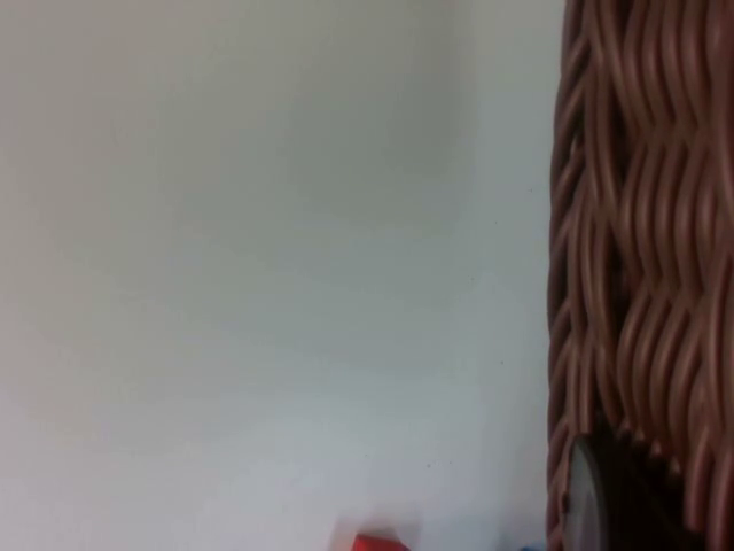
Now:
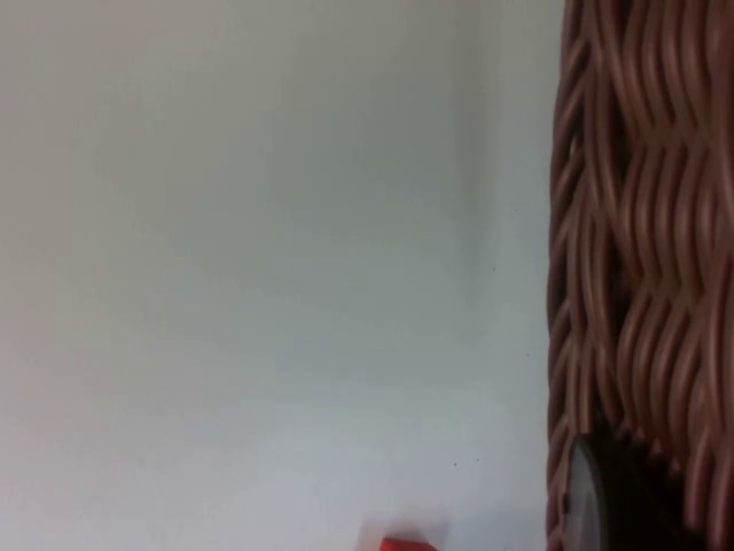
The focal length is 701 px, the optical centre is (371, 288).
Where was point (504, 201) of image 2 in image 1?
[482, 212]
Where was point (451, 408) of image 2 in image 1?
[427, 410]
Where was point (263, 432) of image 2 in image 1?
[243, 426]
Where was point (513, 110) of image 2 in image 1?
[493, 126]
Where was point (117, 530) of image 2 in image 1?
[98, 517]
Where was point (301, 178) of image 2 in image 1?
[287, 183]
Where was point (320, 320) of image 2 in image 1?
[302, 320]
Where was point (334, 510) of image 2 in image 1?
[310, 505]
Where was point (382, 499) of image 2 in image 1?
[357, 497]
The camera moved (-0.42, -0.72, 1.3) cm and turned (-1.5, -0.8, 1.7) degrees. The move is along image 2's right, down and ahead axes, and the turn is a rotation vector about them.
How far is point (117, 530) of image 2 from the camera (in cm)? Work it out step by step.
Same point in image 1: (98, 517)
Lens distortion: small
Without the rotation = (98, 517) rotated by (1.5, 0.8, -1.7) degrees = (118, 503)
Parallax in y = 503 - 530 = -27 px
Pixels from centre = 503 - 288 = 215 px
Depth = (focal length · move down - pixels from centre · move ahead) / parallax = (701 · (-0.72) - 215 · 1.3) / (-27) = (-504.72 - 279.5) / (-27) = -784.22 / (-27) = 29.0 cm
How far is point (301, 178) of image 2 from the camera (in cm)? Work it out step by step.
Same point in image 1: (287, 183)
Lens distortion: small
Without the rotation = (287, 183) rotated by (1.5, 0.8, -1.7) degrees = (293, 167)
Parallax in y = 167 - 178 = -11 px
Pixels from centre = 167 - 288 = -121 px
Depth = (focal length · move down - pixels from centre · move ahead) / parallax = (701 · (-0.72) - (-121) · 1.3) / (-11) = (-504.72 - (-157.3)) / (-11) = -347.42 / (-11) = 31.6 cm
